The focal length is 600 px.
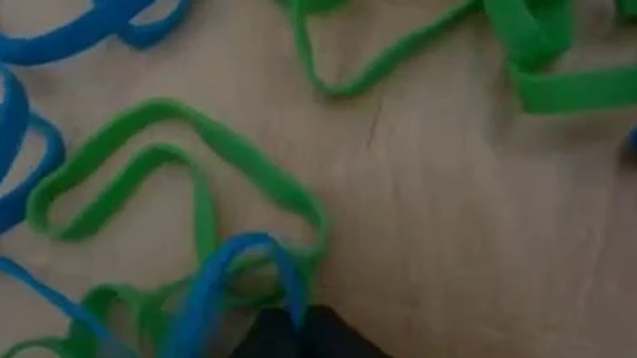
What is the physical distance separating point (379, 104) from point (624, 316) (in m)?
0.06

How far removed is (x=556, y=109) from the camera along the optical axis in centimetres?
10.6

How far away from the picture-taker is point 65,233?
0.12 metres

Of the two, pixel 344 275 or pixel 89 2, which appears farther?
pixel 89 2

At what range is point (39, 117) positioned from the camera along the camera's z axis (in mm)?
125

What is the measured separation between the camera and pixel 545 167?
113mm

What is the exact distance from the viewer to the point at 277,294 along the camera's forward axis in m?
0.11

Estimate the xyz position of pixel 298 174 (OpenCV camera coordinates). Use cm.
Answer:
(-0.4, -0.1, 11.7)

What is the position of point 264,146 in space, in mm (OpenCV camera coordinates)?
(-11, -6, 120)

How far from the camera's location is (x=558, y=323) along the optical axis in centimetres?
10.5

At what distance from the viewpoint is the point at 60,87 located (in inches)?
5.07

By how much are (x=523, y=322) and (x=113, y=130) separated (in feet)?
0.28

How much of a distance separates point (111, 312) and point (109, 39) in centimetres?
6.0

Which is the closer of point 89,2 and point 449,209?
point 449,209

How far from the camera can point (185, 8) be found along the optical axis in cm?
12.7

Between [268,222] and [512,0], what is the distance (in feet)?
0.19
